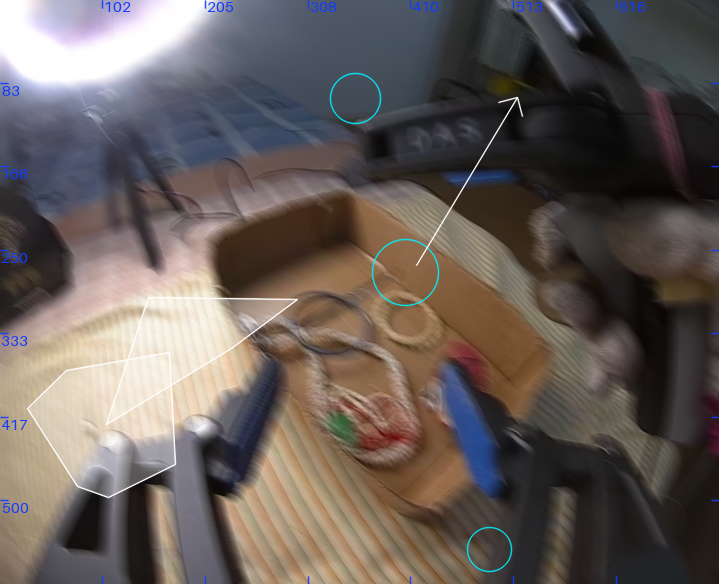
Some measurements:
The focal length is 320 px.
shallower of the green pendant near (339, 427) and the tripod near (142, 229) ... green pendant
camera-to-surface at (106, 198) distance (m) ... 0.297
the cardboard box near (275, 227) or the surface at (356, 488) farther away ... cardboard box near (275, 227)
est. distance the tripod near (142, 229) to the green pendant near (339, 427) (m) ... 0.292
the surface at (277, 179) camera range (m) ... 0.455
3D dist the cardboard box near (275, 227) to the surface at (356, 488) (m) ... 0.238
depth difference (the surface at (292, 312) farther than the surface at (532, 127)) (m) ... 0.196
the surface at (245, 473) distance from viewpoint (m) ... 0.070
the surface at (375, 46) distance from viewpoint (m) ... 1.450
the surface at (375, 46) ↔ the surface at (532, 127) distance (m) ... 1.961
